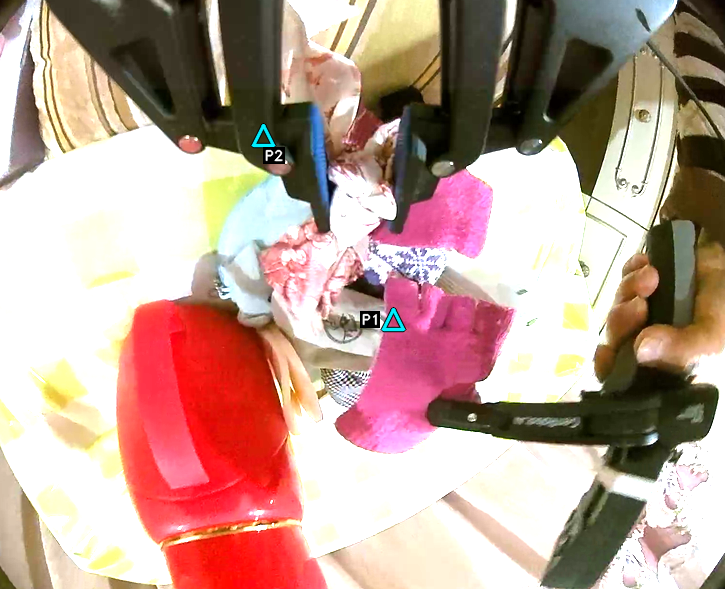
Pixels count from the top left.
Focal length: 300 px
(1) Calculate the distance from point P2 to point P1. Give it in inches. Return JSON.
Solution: {"estimate_in": 5.8}
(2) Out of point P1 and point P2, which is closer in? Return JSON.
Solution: {"estimate": "point P2"}
